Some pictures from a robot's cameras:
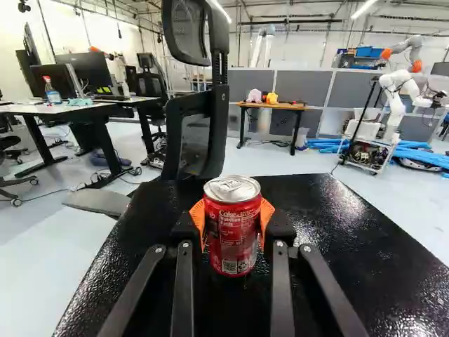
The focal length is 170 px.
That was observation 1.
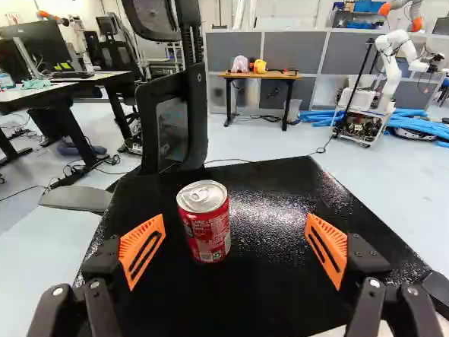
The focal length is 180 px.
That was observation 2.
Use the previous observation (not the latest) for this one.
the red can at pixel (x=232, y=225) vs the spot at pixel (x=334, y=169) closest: red can at pixel (x=232, y=225)
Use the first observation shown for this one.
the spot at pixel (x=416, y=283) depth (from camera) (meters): 0.19
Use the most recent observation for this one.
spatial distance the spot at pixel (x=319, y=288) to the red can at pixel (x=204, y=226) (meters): 0.16
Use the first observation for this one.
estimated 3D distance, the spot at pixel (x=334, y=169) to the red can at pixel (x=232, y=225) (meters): 2.57
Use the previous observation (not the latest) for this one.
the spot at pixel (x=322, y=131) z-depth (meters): 2.90
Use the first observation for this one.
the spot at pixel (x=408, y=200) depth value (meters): 1.71
